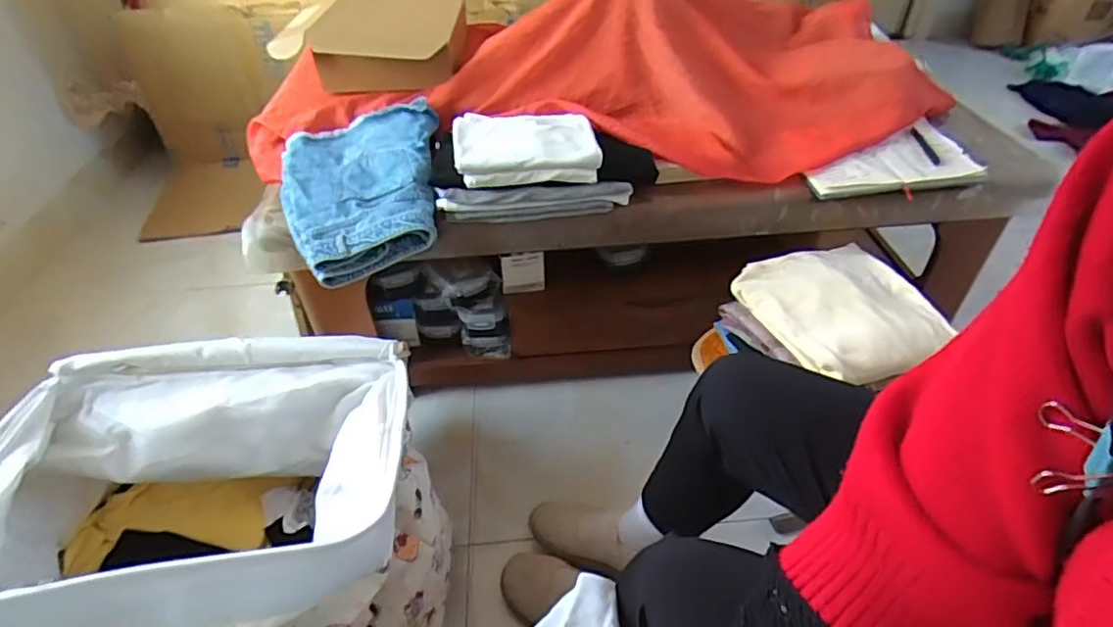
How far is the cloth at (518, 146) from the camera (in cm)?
97.0
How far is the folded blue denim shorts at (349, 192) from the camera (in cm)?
99.3
